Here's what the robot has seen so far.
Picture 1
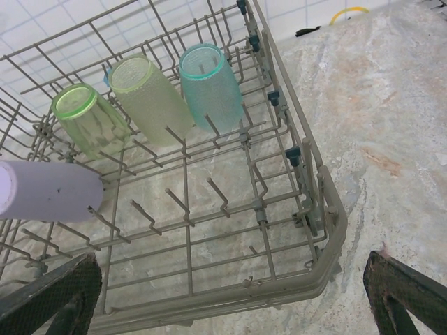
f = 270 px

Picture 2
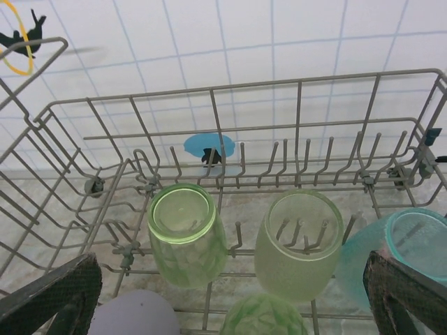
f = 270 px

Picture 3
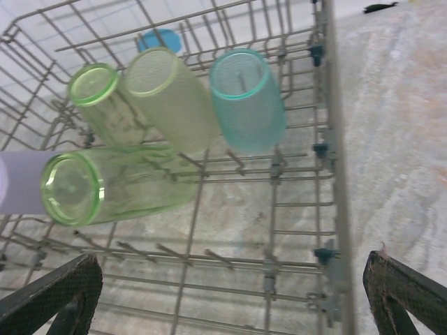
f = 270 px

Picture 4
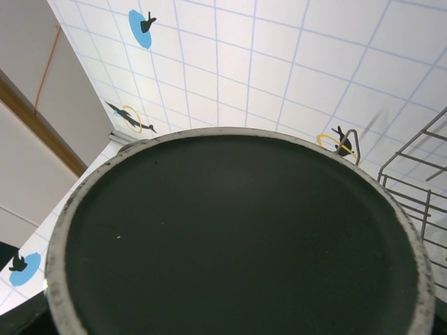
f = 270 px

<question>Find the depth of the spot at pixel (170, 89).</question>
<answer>64.4 cm.</answer>
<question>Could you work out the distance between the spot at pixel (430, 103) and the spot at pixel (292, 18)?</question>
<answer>23.2 cm.</answer>
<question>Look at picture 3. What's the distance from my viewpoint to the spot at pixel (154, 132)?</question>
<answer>39.2 cm.</answer>
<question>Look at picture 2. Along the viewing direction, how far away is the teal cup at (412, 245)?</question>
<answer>19.4 cm.</answer>
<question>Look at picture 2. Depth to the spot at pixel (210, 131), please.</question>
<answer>44.5 cm.</answer>
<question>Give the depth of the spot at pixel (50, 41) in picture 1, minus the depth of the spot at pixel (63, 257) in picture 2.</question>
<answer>12.1 cm.</answer>
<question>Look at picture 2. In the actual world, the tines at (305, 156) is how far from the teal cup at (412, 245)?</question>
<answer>25.5 cm.</answer>
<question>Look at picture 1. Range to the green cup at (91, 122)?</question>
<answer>37.5 cm.</answer>
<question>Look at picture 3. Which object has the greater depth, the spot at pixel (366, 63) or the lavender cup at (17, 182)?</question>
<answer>The spot at pixel (366, 63).</answer>
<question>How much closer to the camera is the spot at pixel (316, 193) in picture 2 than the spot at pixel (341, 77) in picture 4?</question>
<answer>20.5 cm.</answer>
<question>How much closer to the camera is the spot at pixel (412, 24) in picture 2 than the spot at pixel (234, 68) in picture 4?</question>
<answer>20.2 cm.</answer>
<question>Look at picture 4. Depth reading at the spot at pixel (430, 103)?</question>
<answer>38.7 cm.</answer>
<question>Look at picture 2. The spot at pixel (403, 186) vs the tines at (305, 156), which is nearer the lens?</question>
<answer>The spot at pixel (403, 186).</answer>
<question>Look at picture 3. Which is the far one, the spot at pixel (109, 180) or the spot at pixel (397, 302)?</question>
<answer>The spot at pixel (109, 180).</answer>
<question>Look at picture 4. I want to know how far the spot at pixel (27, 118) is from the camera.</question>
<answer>160.6 cm.</answer>
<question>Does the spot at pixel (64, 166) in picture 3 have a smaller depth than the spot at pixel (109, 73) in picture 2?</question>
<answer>Yes.</answer>
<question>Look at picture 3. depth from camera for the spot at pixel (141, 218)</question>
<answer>37.1 cm.</answer>
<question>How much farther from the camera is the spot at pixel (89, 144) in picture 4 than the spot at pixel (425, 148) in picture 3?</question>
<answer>192.5 cm.</answer>
